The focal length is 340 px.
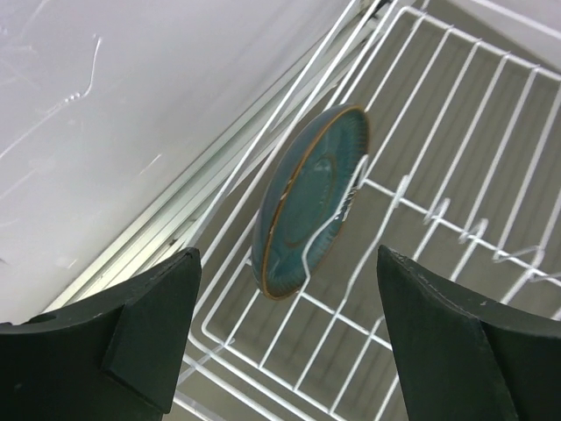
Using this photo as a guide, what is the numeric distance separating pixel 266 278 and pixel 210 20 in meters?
0.184

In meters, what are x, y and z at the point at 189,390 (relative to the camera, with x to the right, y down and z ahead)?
(-0.073, 0.137, 0.260)

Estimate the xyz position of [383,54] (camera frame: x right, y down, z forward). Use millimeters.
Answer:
(100, -159, 345)

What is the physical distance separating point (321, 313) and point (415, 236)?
0.104m

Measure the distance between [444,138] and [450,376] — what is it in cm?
28.4

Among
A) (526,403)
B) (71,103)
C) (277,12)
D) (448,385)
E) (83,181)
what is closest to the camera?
(526,403)

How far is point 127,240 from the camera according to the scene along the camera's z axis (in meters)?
0.332

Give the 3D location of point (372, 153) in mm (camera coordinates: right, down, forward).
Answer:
(81, -53, 315)

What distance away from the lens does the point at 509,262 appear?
28.6 cm

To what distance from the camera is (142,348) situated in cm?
9.2

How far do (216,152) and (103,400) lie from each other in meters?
0.306

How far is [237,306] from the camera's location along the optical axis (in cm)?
27.8

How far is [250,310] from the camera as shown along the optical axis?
0.277m

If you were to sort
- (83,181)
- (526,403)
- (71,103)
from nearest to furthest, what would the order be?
(526,403) < (71,103) < (83,181)

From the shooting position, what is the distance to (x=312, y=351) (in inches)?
10.57

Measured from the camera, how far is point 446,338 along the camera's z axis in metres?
0.082

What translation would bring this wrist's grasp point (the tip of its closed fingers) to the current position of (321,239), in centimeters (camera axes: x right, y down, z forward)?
(2.8, 0.4, 12.9)

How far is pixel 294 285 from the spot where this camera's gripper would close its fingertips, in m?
0.113

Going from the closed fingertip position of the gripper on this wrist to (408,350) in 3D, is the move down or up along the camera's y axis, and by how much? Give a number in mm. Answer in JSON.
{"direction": "down", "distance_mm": 25}

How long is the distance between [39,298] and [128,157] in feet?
0.523

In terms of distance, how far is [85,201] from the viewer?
0.885 ft

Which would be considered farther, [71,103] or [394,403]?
[394,403]

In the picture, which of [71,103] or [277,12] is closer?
[71,103]

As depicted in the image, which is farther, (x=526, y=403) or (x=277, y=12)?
(x=277, y=12)

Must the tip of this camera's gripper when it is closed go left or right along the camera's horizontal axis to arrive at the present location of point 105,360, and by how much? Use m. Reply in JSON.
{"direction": "left", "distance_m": 0.040}

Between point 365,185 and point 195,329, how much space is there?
188 mm

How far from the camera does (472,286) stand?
28.1 cm
